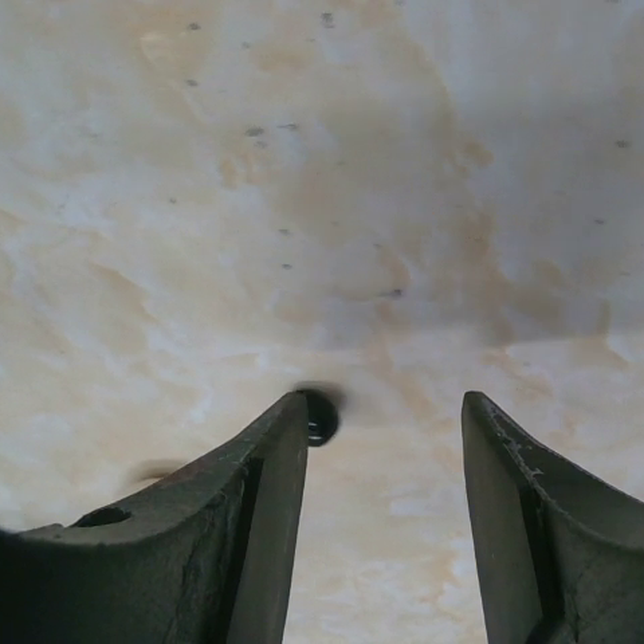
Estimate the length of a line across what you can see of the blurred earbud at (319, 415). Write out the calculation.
Physical size ≈ 1.7 cm
Endpoints: (312, 388), (327, 442)
Size in the image = √((327 - 312)² + (442 - 388)²) = 56 px
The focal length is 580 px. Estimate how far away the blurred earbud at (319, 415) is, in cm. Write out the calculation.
Depth = focal length · physical size / size in the image = 580 · 1.7 / 56 = 17.6 cm
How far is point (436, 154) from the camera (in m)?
0.125
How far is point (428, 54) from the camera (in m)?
0.111
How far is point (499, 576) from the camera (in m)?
0.097
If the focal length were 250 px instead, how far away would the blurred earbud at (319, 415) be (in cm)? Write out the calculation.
Depth = focal length · physical size / size in the image = 250 · 1.7 / 56 = 7.6 cm
